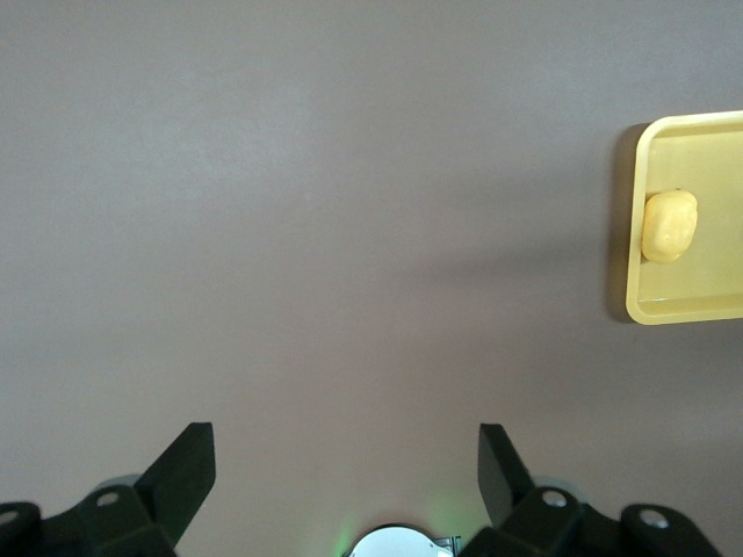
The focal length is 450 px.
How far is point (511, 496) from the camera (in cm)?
11.4
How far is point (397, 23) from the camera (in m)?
0.523
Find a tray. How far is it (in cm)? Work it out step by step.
Position in the image: (692, 153)
Edge pixels: (684, 116), (684, 320)
Size in the image = 320 − 116 = 204 px
Actual size ≈ 26.3 cm
Depth = focal length × actual size / size in the image = 450 × 26.3 / 204 = 58.0 cm
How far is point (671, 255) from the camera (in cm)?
55.9
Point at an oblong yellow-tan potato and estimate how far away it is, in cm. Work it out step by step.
Position in the image: (671, 215)
Edge pixels: (669, 192), (669, 262)
Size in the image = 262 − 192 = 70 px
Actual size ≈ 8.8 cm
Depth = focal length × actual size / size in the image = 450 × 8.8 / 70 = 56.6 cm
